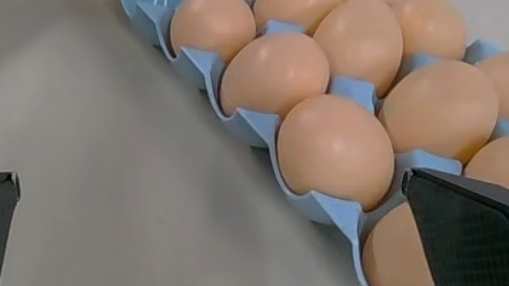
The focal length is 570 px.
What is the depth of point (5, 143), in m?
0.259
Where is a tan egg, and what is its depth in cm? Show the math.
Location: (441, 112)
Edge pixels: (385, 100), (497, 117)
Size in pixels = √((497 − 385)² + (117 − 100)²) = 113 px
Real size ≈ 4.4 cm
Distance = focal length × real size ÷ size in pixels = 570 × 4.4 ÷ 113 = 22.2 cm
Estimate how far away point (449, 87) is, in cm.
23.3
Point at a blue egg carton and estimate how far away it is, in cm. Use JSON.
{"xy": [152, 7], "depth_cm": 29.3}
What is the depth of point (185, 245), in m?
0.221
